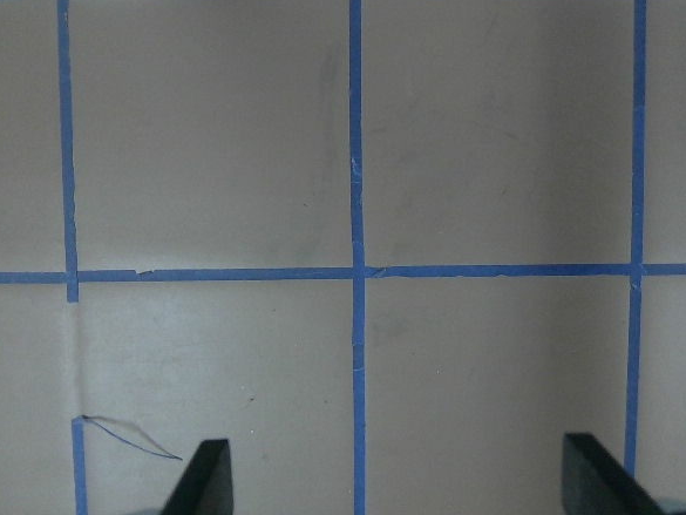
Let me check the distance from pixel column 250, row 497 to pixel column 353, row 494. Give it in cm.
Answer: 9.2 centimeters
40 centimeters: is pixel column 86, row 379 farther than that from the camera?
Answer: yes
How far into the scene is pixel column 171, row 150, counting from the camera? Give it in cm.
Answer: 46.5 centimeters
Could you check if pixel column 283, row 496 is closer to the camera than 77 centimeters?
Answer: yes
